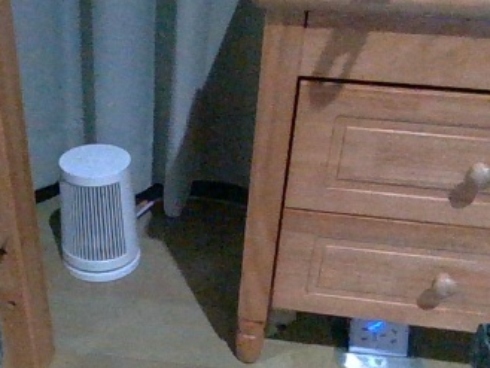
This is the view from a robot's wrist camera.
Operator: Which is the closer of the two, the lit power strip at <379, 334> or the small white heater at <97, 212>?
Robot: The lit power strip is the nearer one.
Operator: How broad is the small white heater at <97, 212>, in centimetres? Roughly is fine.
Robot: Around 12 cm, I'd say.
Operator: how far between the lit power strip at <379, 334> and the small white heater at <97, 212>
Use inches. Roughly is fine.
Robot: roughly 17 in
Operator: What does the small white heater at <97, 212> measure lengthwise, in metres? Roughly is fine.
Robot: It comes to about 0.21 m.
